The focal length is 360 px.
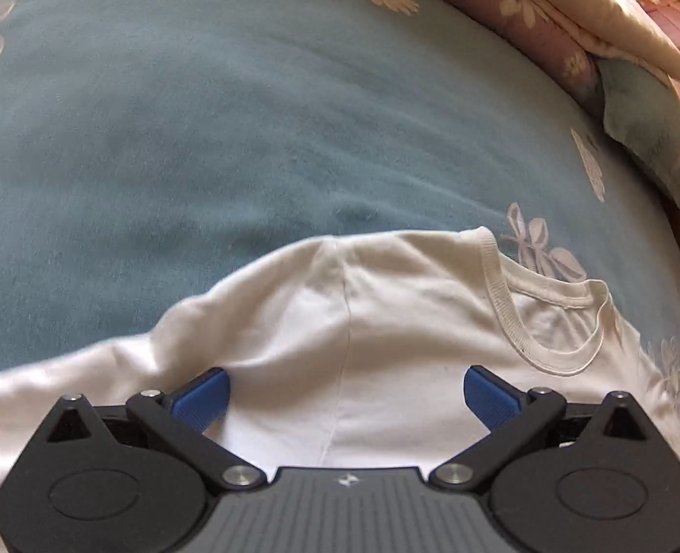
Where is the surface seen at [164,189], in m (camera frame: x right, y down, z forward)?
(-0.089, -0.044, 0.166)

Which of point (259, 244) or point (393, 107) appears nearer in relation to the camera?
point (259, 244)

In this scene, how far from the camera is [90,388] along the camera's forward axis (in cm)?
11.5

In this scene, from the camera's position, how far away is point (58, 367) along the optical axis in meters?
0.11

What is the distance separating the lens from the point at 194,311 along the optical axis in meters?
0.14

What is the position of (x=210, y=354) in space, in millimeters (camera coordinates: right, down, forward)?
(-54, 32, 142)

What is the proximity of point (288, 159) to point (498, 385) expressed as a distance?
0.539 feet

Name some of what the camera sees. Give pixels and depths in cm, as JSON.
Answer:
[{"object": "ribbed collar", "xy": [507, 314], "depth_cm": 21.4}]

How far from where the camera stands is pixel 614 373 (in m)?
0.24

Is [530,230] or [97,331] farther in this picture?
[530,230]

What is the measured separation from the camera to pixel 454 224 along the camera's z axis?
23.5 cm

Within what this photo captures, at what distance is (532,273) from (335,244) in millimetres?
161

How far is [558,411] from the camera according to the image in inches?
3.08

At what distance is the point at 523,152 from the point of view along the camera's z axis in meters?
0.33

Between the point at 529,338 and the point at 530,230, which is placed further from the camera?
the point at 530,230

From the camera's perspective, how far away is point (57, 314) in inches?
4.81

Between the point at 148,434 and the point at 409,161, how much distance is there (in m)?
0.23

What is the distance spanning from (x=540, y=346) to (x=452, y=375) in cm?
8.4
